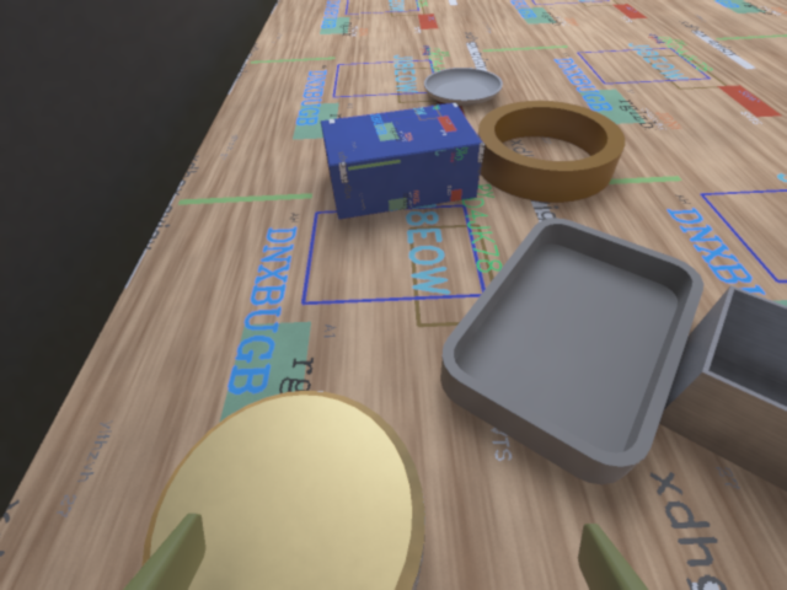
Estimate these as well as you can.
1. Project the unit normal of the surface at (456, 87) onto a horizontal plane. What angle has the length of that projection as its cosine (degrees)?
90
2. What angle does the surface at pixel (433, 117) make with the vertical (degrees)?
90
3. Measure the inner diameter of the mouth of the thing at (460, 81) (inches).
2.6
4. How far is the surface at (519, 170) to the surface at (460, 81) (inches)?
7.3
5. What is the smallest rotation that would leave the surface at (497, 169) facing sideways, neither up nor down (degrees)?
0
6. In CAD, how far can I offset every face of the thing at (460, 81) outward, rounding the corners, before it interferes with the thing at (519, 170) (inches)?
1.7
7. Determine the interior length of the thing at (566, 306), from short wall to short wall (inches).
4.5
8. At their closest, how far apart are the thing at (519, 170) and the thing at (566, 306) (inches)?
1.7
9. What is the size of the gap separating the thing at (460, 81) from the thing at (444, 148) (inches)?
2.8
